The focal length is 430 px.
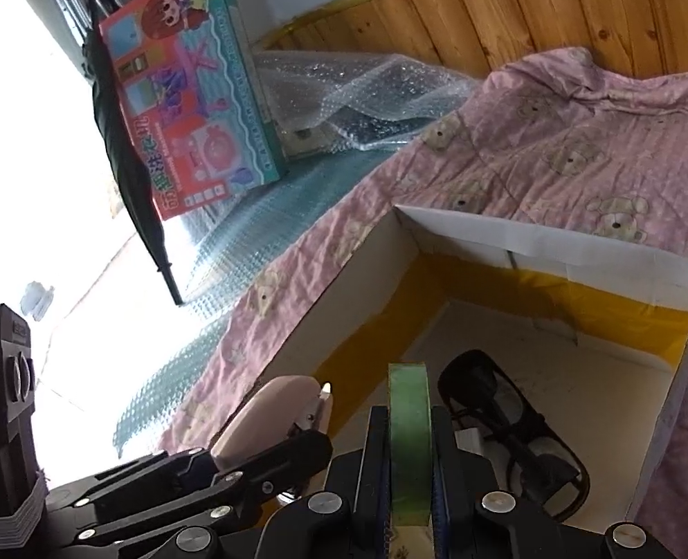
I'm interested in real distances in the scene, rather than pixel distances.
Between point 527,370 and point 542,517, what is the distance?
255 mm

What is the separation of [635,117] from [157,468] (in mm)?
559

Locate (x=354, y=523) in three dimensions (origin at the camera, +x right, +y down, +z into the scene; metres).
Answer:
(0.001, 0.046, 0.072)

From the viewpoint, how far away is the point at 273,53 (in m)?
0.746

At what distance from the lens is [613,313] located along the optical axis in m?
0.230

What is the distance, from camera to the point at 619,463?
216 mm

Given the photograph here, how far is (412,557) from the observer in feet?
0.753

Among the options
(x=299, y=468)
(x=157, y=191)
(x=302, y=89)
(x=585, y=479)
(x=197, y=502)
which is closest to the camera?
(x=197, y=502)

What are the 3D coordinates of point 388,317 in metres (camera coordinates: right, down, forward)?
(0.035, 0.030, 0.333)

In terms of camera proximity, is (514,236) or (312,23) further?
(312,23)

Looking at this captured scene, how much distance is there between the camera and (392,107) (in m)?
0.625

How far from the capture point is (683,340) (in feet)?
0.646

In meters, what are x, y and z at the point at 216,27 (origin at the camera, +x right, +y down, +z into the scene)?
(-0.250, -0.468, 0.671)

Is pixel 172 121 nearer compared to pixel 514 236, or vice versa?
pixel 514 236

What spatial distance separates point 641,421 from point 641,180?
246 mm

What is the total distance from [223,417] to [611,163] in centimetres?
51.1

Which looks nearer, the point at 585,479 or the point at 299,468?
the point at 299,468

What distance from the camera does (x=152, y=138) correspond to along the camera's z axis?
2.578 feet

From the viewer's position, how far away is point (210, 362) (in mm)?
528

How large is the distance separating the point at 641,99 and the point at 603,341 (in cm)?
33.4

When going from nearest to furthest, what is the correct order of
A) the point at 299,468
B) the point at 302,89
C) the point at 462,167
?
the point at 299,468 < the point at 462,167 < the point at 302,89

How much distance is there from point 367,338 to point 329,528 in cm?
25.1

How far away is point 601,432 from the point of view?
0.236 m
